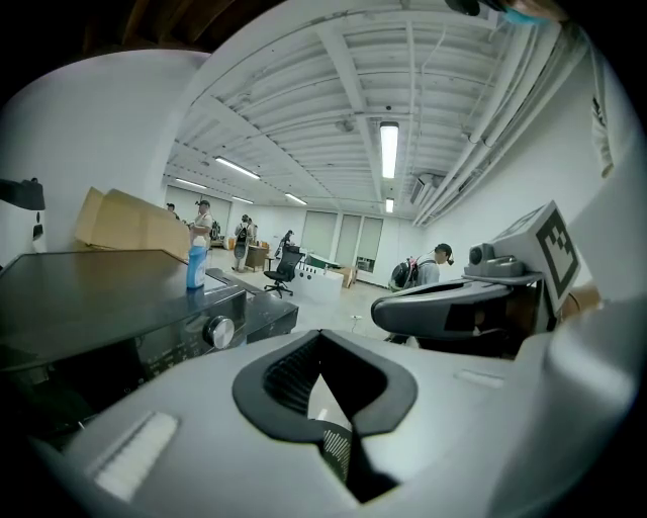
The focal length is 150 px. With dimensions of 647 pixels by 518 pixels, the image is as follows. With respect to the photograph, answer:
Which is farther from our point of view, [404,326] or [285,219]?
[285,219]

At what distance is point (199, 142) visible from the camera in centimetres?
205.7

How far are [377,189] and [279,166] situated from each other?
2239 millimetres

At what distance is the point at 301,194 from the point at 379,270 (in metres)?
3.49

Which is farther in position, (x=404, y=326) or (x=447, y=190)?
(x=447, y=190)

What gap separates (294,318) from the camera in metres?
0.89

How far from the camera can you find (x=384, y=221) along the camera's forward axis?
4.67m

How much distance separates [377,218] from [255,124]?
13.732 ft

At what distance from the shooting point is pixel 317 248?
4.93 meters

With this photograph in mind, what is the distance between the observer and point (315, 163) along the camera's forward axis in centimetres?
278.2

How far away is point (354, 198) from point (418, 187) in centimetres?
209.4

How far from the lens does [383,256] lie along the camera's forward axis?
4.63 metres

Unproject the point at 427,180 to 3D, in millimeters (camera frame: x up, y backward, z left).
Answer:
(1298, -2115, -1841)

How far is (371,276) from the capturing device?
4686 millimetres

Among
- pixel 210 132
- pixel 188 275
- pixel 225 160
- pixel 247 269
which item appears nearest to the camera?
pixel 188 275

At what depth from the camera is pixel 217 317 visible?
0.25m

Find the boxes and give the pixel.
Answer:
[125, 226]

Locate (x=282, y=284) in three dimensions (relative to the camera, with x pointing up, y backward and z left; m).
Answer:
(-0.616, -3.253, 0.798)
